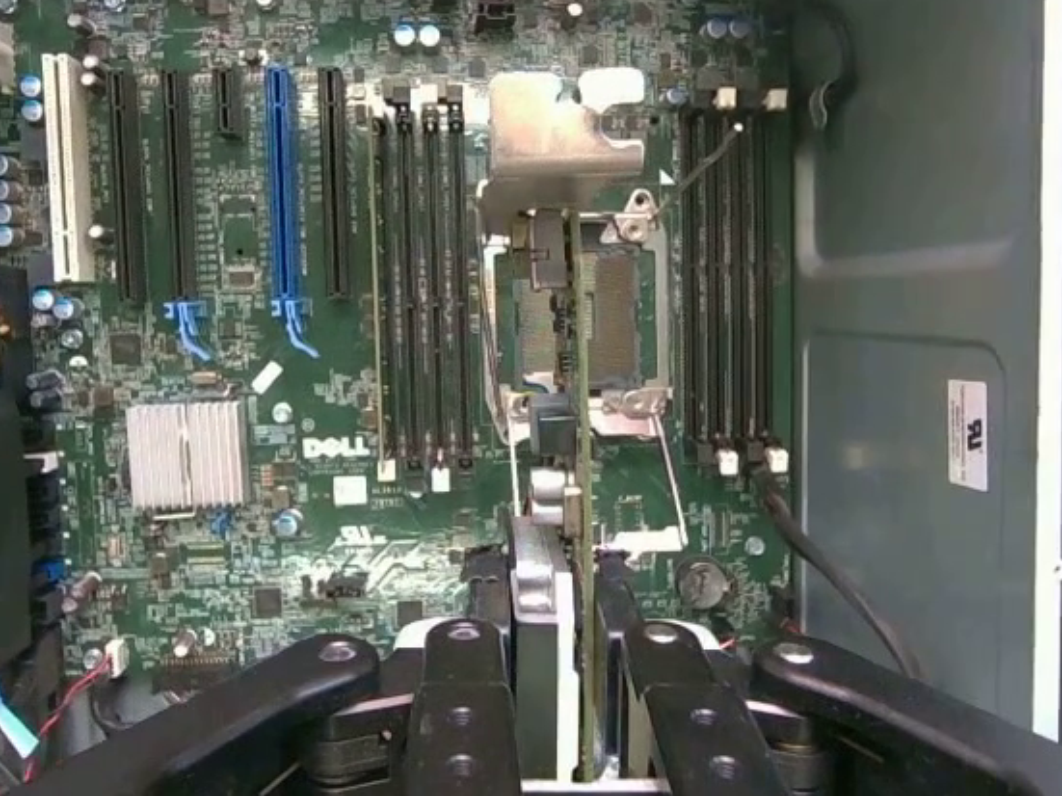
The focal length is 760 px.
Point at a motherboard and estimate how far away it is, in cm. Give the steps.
Location: (299, 363)
Opposite edges: (35, 334), (787, 286)
Size in the image = √((787 − 35)² + (334 − 286)²) = 754 px
Physical size ≈ 30.5 cm
Distance = focal length × physical size ÷ size in the image = 760 × 30.5 ÷ 754 = 30.7 cm
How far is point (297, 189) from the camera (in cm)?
30.1
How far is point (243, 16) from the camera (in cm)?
29.8
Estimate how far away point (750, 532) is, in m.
0.321
